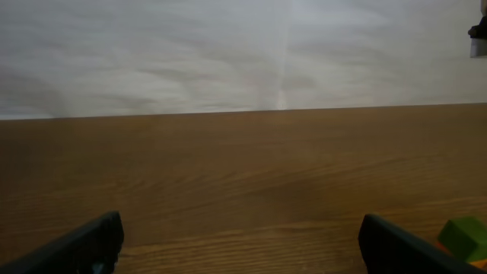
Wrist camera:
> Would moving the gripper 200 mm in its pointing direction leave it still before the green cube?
Nope.
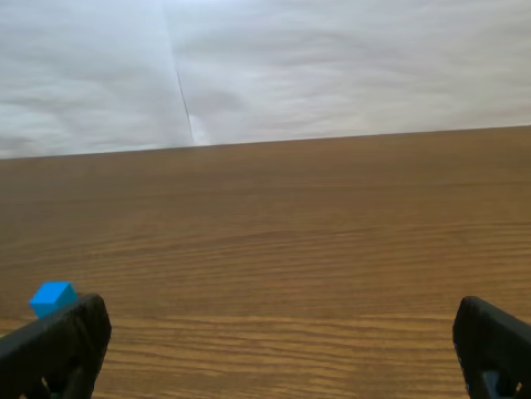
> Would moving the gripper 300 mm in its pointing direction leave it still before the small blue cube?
Nope.
